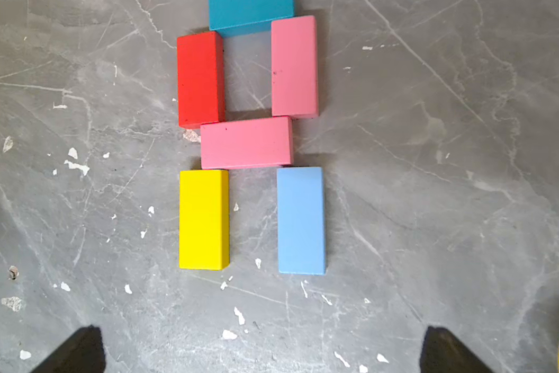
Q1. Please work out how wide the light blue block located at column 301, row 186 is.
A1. 0.028m

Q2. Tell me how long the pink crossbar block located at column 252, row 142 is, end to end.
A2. 0.061m

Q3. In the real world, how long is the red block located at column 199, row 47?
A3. 0.059m

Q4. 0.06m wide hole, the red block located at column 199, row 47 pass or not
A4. yep

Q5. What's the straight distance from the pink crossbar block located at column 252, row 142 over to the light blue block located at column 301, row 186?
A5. 0.042m

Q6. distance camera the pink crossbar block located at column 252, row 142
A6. 0.234m

